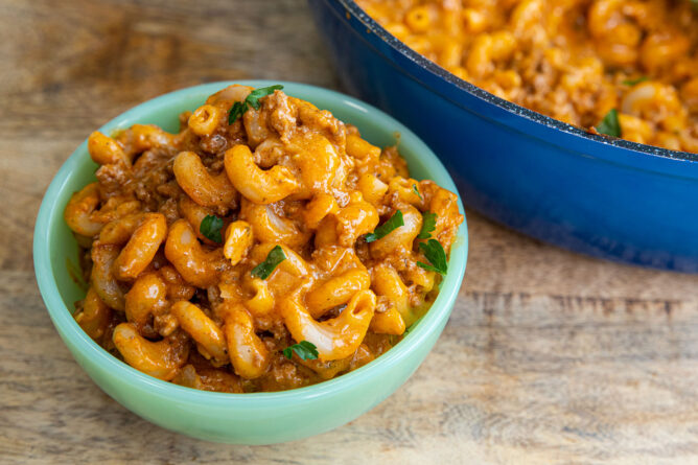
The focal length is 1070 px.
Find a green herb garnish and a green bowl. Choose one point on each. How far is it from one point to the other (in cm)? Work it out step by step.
Green herb garnish: pixel (251, 101), depth ≈ 32.5 cm
Green bowl: pixel (237, 407), depth ≈ 29.8 cm
Gap across the image ≈ 8.9 cm
Depth gap = 32.5 − 29.8 = 2.7 cm
Total distance = √(gap across the image² + depth gap²) = √(8.9² + 2.7²) = 9.3 cm
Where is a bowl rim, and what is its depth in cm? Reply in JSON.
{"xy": [242, 399], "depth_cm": 29.9}
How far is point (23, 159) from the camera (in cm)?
41.9
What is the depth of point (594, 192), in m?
0.36
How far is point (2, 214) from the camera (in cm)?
40.2
